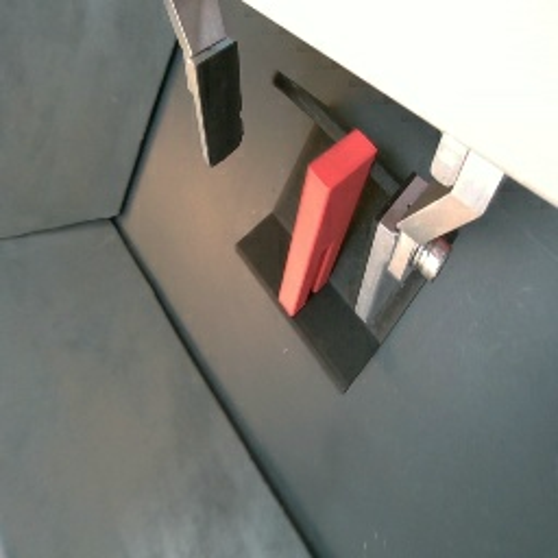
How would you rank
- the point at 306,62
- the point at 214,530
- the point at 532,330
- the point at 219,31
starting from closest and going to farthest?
the point at 219,31
the point at 532,330
the point at 306,62
the point at 214,530

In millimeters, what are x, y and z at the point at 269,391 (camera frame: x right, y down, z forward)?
(-3, 78, 314)

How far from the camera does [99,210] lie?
401mm

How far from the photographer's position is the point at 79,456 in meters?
0.32

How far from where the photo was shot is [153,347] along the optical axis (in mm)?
357

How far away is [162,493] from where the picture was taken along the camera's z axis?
1.012 ft

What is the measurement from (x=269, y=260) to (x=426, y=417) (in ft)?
0.47

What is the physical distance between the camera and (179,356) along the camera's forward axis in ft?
1.16

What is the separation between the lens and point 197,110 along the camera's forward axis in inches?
5.86

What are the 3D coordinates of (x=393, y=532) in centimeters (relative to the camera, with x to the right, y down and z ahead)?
(9.3, 14.7, 26.0)

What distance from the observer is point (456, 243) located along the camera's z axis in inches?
8.77

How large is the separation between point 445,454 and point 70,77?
421mm

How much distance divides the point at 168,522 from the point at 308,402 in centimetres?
14.9

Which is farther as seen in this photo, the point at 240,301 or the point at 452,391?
the point at 240,301

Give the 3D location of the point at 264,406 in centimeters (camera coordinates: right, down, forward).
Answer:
(-0.7, 8.9, 31.7)

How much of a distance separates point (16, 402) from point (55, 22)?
0.926ft

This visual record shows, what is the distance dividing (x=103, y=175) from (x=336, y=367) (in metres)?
0.31

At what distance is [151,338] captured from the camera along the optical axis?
1.183ft

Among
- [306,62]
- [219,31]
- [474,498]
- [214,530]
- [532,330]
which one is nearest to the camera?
[219,31]

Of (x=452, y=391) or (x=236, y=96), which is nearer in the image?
(x=236, y=96)

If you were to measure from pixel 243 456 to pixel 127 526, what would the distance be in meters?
0.11

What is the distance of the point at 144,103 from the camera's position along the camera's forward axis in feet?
1.17

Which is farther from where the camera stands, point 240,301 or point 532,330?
point 240,301
